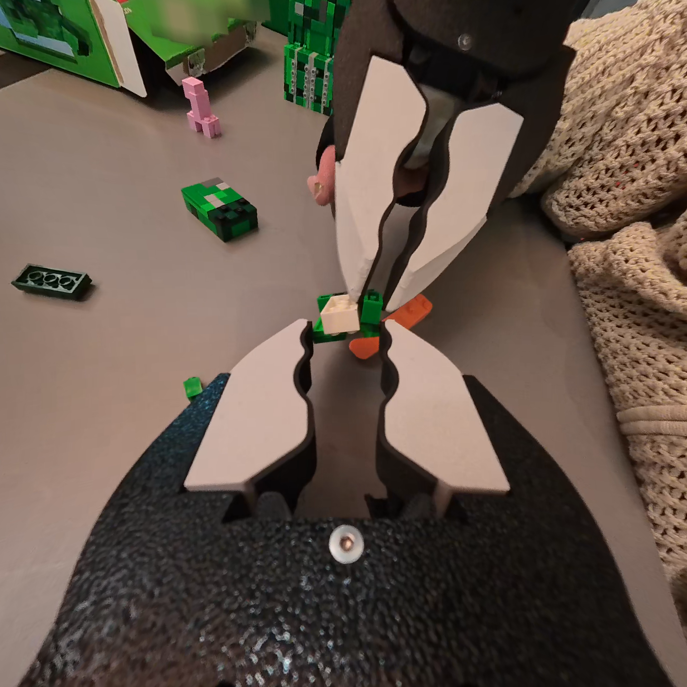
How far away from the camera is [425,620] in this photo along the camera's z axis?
4.2 centimetres

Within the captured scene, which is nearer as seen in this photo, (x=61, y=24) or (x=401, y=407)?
(x=401, y=407)

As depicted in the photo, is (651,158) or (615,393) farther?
(651,158)

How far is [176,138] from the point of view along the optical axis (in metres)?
0.275

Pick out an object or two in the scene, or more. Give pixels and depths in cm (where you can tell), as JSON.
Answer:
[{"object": "grey table", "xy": [130, 334], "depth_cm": 16.9}, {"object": "orange brick separator", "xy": [407, 312]}, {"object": "white brick", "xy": [340, 314], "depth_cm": 12.4}, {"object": "green-black block", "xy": [219, 208], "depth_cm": 21.3}, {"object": "green box", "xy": [74, 48], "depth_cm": 27.5}, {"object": "dark green plate", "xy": [52, 280], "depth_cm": 17.2}]

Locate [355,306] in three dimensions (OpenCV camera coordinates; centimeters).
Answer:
(0.5, -1.6, 12.6)

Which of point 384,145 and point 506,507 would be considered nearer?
point 506,507

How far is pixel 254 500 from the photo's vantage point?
2.51 inches

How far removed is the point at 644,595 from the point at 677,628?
0.055 feet

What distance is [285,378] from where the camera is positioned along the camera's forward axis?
0.091m

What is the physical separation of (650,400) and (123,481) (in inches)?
9.69

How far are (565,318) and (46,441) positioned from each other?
353 millimetres

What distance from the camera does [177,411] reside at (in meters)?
0.152

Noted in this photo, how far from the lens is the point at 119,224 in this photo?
0.688ft

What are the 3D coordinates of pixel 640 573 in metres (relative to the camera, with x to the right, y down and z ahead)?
(0.157, 0.121, 0.152)

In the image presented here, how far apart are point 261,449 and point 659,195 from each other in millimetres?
338

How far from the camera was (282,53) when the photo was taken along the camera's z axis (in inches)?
16.99

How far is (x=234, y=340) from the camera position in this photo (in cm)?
18.0
